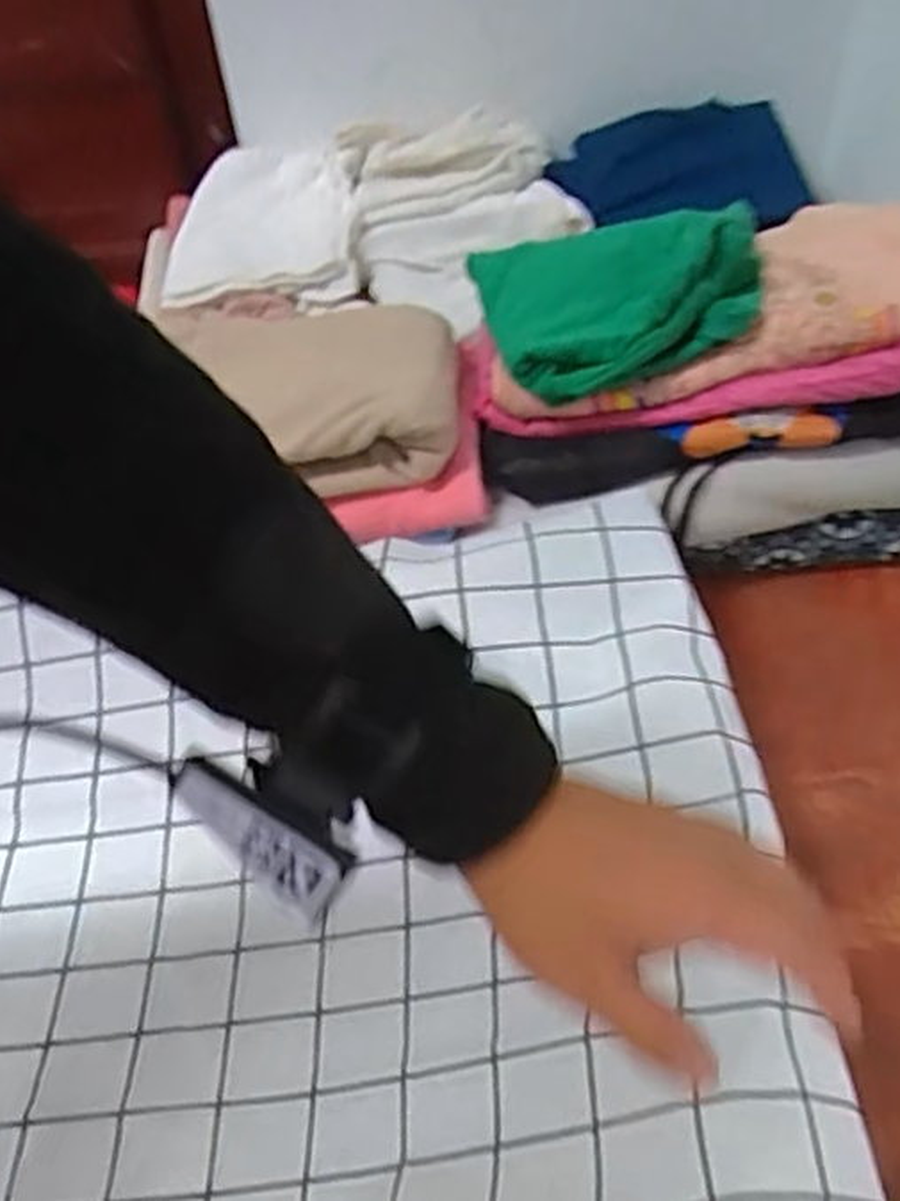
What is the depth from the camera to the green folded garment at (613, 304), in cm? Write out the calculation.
Edge pixels: (489, 334), (761, 278)
True size across the line of sight ≈ 19.2 cm
Apparent size = √((761 - 489)² + (334 - 278)²) = 278 px
Focal length ≈ 990 px
Distance = focal length × true size / apparent size = 990 × 19.2 / 278 = 68.4 cm
